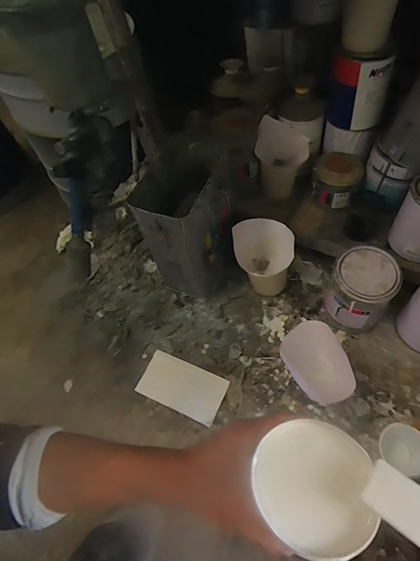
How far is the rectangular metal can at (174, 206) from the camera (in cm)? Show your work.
Opposite edges: (183, 133), (186, 295)
True size ≈ 30.4 cm
Size in the image = √((186 - 183)² + (295 - 133)²) = 162 px
Focal length ≈ 350 px
Distance from the camera = focal length · true size / size in the image = 350 · 30.4 / 162 = 65.7 cm
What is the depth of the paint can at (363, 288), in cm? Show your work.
Opposite edges: (363, 245), (363, 331)
True size ≈ 15.4 cm
Size in the image = 331 - 245 = 86 px
Distance from the camera = focal length · true size / size in the image = 350 · 15.4 / 86 = 62.7 cm
